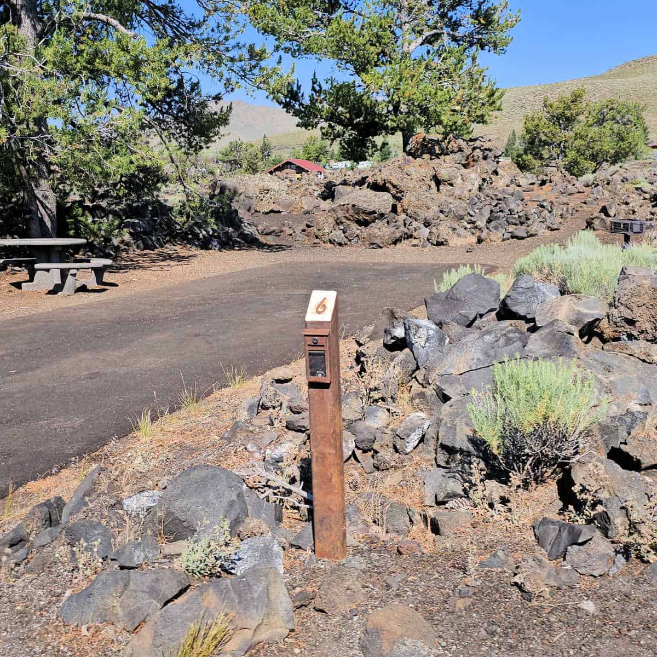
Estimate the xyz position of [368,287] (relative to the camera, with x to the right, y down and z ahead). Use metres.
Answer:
(0.73, -0.74, 11.97)

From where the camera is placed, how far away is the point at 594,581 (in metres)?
3.17

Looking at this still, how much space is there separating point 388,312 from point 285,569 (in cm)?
414

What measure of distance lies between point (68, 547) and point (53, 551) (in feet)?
0.37

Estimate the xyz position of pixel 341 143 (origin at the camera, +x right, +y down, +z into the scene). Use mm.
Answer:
(552, -7923, 28422)

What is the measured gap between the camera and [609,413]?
14.7ft

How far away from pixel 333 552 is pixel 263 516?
22.3 inches

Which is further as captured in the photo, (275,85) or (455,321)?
(275,85)

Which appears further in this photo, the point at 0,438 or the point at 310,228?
the point at 310,228

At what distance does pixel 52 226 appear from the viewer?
1497 centimetres

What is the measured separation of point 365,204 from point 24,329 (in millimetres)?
12025

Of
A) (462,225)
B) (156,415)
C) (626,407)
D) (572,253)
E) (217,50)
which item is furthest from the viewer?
(462,225)

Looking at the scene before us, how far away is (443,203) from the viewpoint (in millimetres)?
19766

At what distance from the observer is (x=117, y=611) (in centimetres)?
304

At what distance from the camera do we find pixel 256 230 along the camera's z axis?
21.0m

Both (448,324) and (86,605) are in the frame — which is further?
(448,324)

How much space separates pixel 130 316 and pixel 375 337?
409 cm

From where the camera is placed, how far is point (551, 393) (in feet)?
13.0

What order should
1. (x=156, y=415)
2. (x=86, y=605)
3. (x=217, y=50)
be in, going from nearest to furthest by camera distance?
(x=86, y=605)
(x=156, y=415)
(x=217, y=50)

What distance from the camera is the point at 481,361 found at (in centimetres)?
522

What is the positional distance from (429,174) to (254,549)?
61.5ft

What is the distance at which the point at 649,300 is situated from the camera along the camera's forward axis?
5.69m

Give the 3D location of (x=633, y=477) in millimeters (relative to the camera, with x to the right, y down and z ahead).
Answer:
(1702, 832, 3695)
